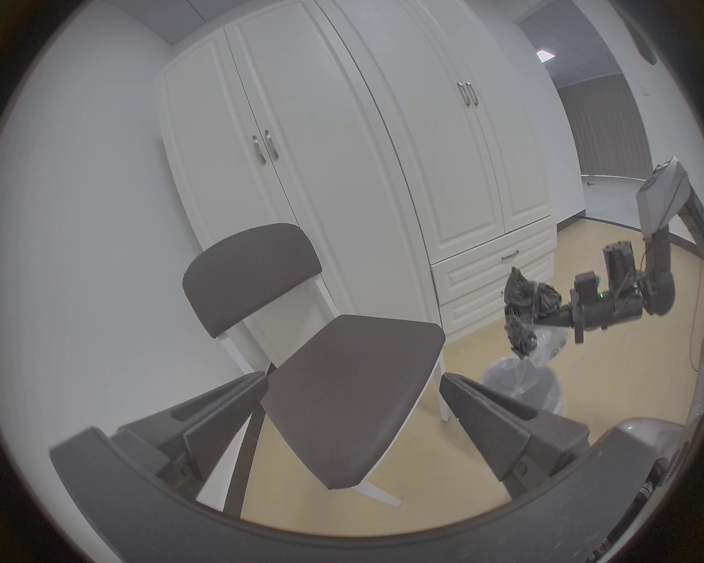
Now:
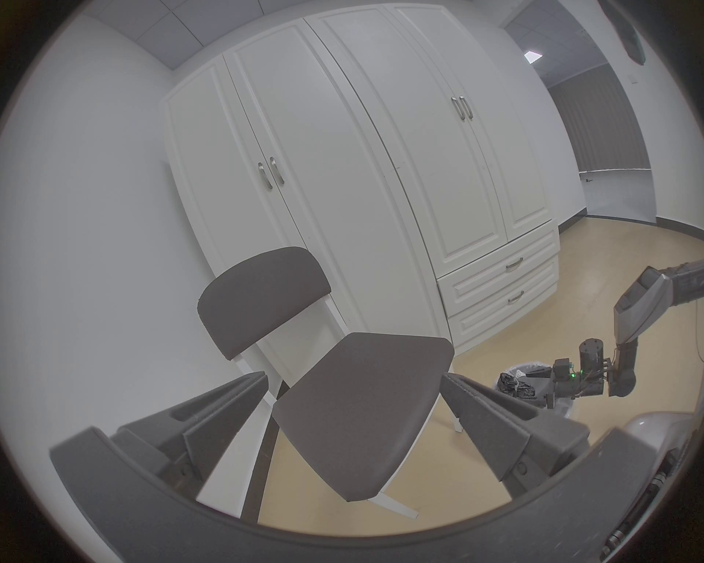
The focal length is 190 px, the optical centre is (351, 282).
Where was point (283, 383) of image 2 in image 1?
[271, 365]
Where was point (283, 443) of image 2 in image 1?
[268, 428]
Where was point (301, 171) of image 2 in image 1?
[297, 146]
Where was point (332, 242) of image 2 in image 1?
[325, 221]
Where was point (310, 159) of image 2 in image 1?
[306, 135]
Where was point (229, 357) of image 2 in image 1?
[214, 335]
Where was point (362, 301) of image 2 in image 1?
[354, 284]
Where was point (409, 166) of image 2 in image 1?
[409, 148]
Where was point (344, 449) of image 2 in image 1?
[328, 433]
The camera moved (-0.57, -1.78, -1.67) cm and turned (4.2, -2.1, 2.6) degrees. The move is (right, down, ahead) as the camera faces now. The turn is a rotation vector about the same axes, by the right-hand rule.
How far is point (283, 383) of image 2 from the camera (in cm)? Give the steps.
Same point in image 1: (271, 365)
Lens distortion: too large to triangulate
Estimated depth ≈ 105.4 cm
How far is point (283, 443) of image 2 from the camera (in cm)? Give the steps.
Same point in image 1: (268, 428)
Lens distortion: too large to triangulate
Estimated depth ≈ 74.2 cm
